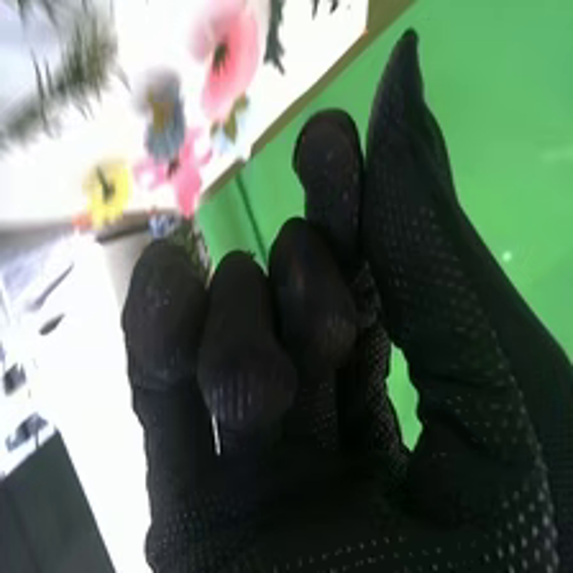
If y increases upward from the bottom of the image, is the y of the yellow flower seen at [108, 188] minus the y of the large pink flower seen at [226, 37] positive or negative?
negative
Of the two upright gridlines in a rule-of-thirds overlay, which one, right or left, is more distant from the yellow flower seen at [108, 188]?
right
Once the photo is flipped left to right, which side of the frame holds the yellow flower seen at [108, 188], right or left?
right
